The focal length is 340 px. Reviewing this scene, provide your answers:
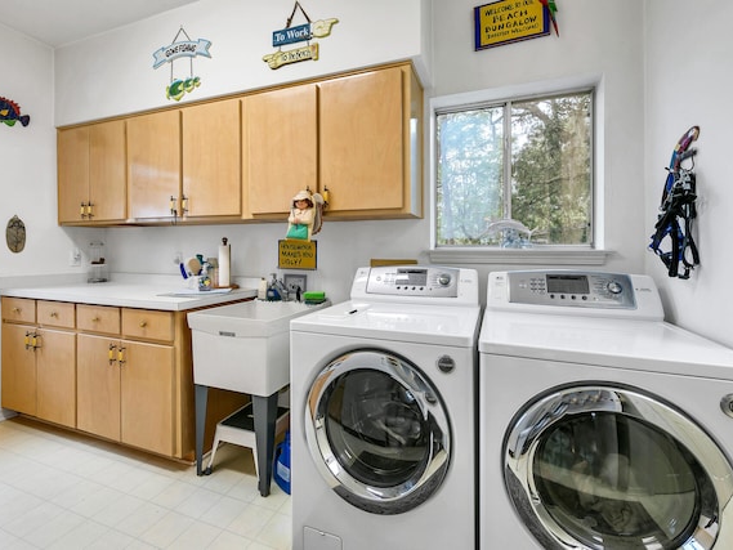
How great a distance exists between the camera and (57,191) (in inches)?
112

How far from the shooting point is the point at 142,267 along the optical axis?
292cm

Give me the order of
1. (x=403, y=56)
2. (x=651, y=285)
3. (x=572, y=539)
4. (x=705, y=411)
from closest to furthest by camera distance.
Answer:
(x=705, y=411), (x=572, y=539), (x=651, y=285), (x=403, y=56)

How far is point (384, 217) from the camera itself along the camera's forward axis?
1922mm

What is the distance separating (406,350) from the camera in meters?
1.11

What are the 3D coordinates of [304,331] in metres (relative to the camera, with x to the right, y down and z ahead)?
(-0.22, 0.21, 1.27)

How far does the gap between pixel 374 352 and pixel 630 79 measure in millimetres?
1774

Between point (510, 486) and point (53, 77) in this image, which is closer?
point (510, 486)

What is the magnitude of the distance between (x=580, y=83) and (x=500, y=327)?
144 cm

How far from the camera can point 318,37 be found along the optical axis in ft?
6.04

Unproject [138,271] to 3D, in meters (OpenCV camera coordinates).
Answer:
(-1.87, -0.03, 2.94)

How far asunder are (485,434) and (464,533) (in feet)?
1.13

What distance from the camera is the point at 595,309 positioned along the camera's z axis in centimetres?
131

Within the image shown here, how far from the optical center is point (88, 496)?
177cm

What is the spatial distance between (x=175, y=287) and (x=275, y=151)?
53.2 inches

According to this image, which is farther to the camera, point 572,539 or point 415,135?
point 415,135

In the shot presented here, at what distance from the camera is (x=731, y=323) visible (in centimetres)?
94

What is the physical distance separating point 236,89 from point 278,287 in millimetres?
1215

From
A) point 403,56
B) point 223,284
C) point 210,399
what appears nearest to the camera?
point 403,56

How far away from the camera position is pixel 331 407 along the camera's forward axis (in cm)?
127

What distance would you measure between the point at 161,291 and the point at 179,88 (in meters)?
1.31

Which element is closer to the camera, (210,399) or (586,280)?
(586,280)

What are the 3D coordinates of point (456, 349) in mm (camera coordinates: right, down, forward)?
(281, 230, 1043)
